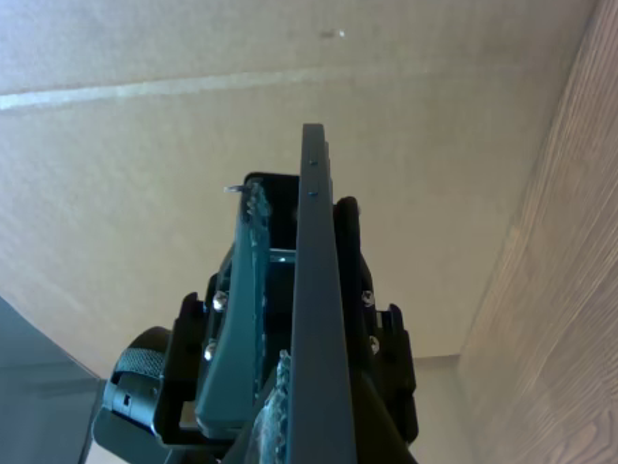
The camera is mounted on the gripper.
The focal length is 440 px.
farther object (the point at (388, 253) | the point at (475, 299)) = point at (475, 299)
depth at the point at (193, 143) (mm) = 477
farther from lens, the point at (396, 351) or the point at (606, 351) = point at (606, 351)
